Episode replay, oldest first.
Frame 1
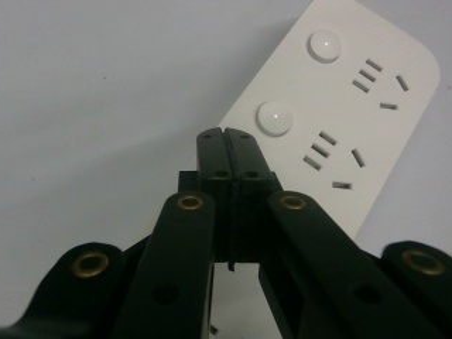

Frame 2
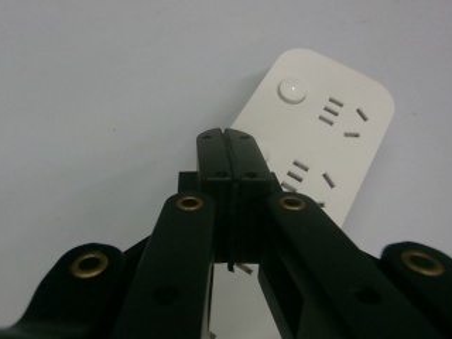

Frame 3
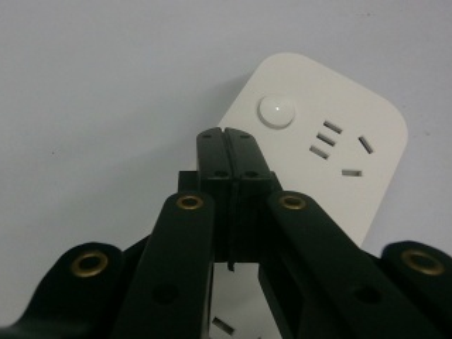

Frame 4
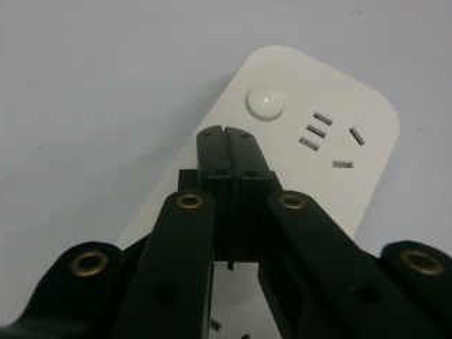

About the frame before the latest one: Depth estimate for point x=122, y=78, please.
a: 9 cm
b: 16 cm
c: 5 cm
b: 16 cm
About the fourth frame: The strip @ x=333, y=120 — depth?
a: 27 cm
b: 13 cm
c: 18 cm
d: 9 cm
b: 13 cm
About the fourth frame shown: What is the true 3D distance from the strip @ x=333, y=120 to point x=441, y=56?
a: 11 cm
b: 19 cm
a: 11 cm
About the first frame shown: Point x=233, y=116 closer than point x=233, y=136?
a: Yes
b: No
b: No
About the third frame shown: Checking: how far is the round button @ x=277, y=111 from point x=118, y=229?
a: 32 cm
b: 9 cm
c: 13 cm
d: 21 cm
b: 9 cm
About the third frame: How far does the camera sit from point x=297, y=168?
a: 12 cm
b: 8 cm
a: 12 cm
